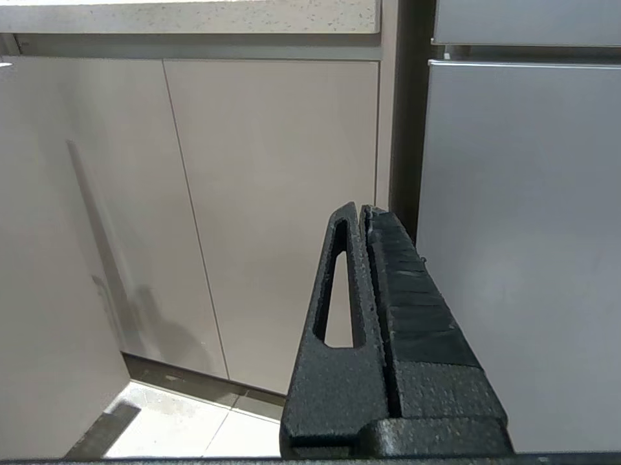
> between the surface at [588, 371] and the surface at [169, 121] which is further from camera
the surface at [169, 121]
> between the surface at [475, 315] and the surface at [595, 239] which is further from camera
the surface at [475, 315]
> between the surface at [331, 121] and the surface at [458, 72] which is further from camera
the surface at [331, 121]
> Is the camera more than 200 mm away from the surface at [557, 353]?
yes
> how far is it the surface at [588, 371] to the surface at [475, 315]
158 mm
> In three-dimensional space, how far apart are the surface at [557, 353] and the surface at [331, 121]?
425 mm
> Judging from the image, how far is the surface at [595, 239] from the surface at [169, 121]?
601 mm
